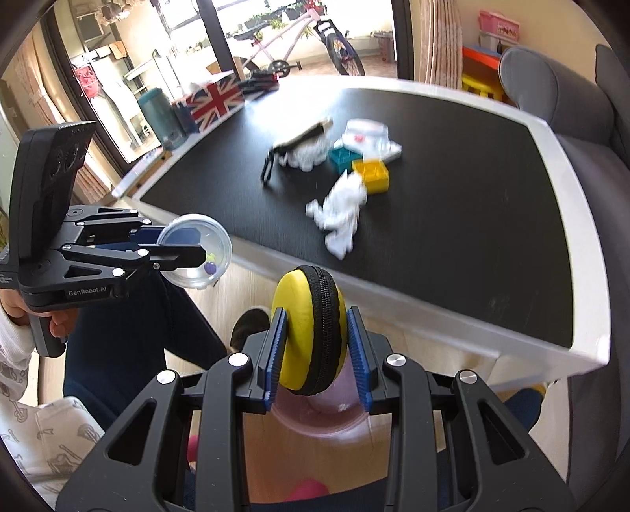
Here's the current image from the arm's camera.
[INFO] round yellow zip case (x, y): 309,335
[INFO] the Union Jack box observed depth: 18 in
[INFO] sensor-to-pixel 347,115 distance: 14 in
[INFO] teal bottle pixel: 160,116
